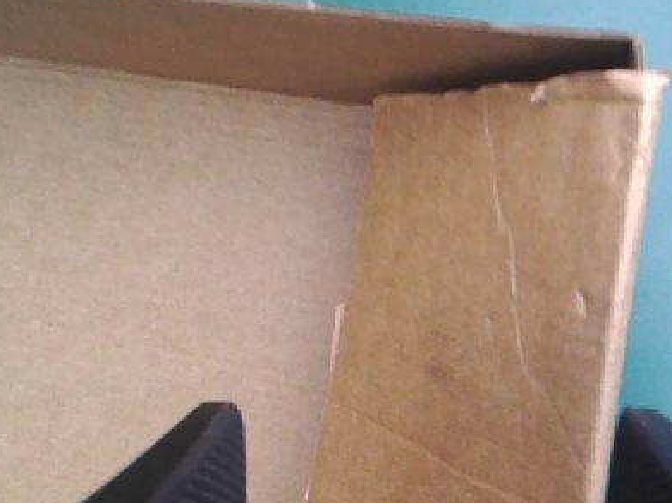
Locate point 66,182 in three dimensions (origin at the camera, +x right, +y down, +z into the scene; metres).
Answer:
(-0.087, -0.023, 0.288)

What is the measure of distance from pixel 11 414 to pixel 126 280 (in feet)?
0.19

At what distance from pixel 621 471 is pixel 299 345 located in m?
0.16

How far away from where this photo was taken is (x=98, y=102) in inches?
11.23

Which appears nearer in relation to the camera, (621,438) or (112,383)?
(621,438)

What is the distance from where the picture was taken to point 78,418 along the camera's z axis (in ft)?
0.93

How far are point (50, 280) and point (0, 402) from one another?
43mm

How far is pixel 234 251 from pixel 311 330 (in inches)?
1.39

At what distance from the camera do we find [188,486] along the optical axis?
97mm

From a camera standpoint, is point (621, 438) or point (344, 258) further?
point (344, 258)

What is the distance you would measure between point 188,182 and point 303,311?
56 mm

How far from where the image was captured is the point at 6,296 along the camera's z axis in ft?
0.96

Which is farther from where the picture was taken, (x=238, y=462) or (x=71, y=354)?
(x=71, y=354)

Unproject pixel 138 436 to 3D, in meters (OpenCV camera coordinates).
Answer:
(-0.062, 0.059, 0.279)

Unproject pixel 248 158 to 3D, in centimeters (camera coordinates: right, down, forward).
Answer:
(-2.7, -2.9, 27.1)

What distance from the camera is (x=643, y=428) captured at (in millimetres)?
107

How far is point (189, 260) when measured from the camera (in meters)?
0.28

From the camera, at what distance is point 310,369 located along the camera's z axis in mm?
266

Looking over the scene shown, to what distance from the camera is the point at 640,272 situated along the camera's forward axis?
0.826 ft

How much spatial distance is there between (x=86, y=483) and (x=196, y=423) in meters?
0.19

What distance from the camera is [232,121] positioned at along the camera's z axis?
0.27m
